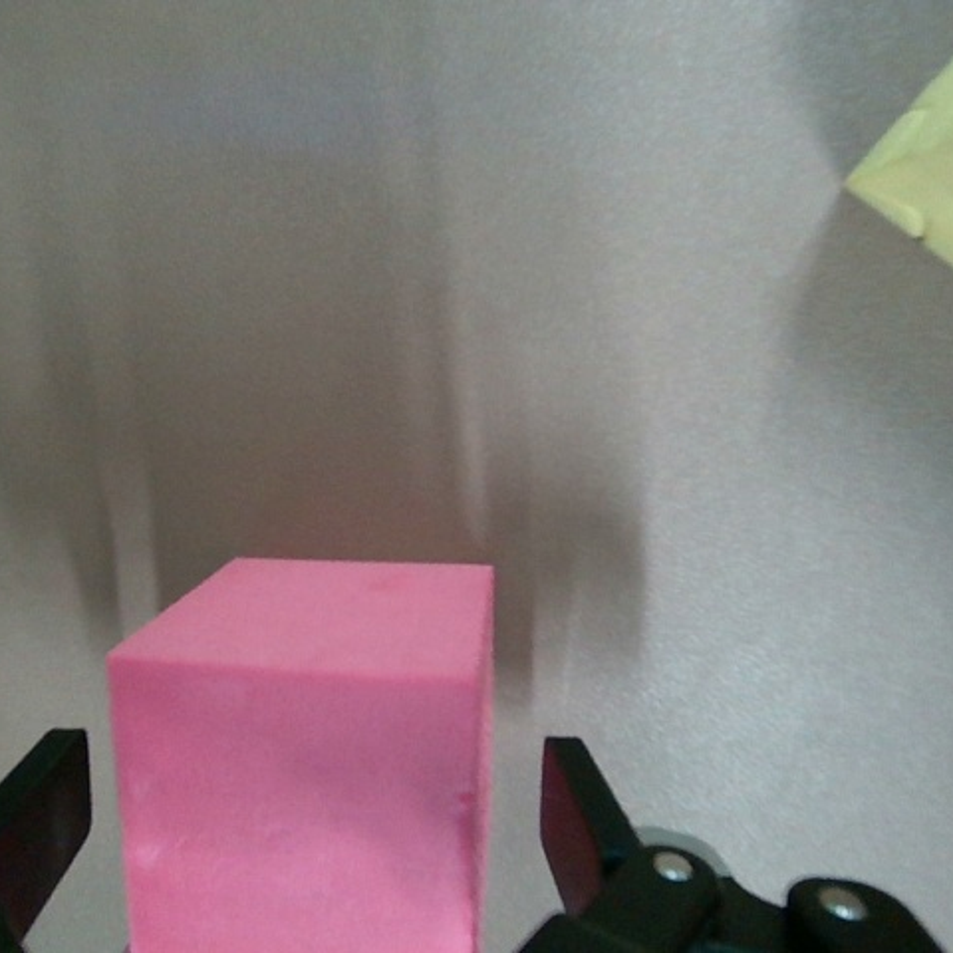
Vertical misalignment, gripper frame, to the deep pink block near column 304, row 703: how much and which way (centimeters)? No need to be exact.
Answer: 4 up
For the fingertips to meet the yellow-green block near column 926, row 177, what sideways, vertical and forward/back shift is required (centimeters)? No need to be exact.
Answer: 10 to the right, 11 up, 3 back
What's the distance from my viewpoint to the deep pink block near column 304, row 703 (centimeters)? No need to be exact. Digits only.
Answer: 11
